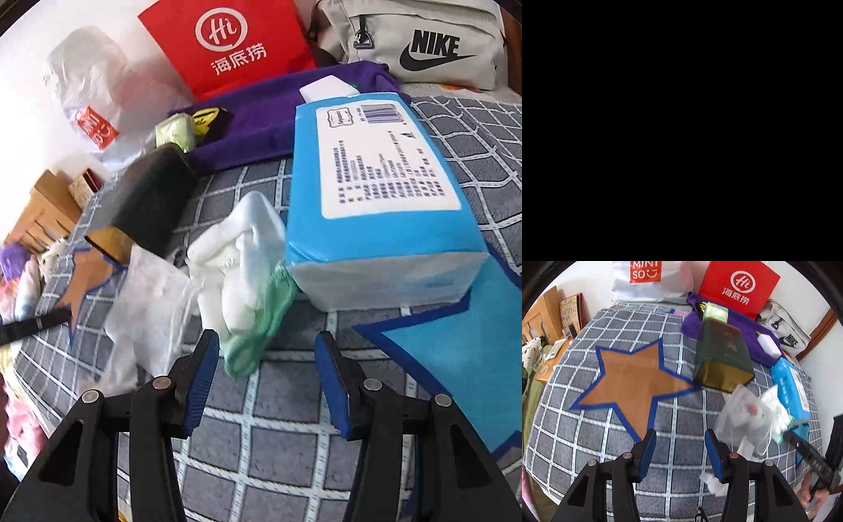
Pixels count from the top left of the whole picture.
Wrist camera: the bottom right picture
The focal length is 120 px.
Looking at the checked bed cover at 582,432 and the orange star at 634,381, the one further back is the orange star.
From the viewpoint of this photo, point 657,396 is 165 mm away.
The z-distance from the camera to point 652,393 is 164 mm.
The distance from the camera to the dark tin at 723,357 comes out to 140 mm.
